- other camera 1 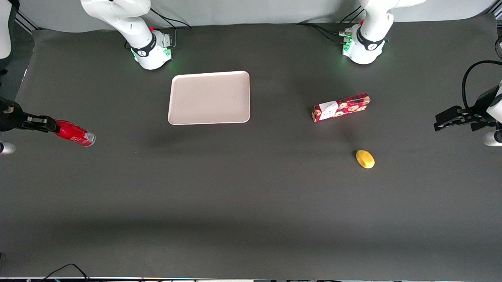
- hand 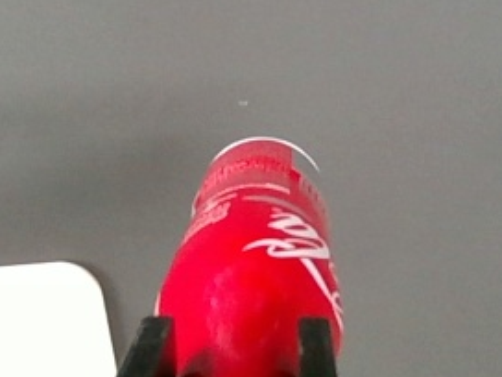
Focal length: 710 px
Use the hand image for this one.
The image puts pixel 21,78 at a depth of 0.55 meters.
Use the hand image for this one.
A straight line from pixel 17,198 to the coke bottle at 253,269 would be 0.46 meters long.
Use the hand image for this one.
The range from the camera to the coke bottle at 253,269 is 0.16 meters.
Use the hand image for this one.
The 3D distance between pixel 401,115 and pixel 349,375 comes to 0.24 meters.
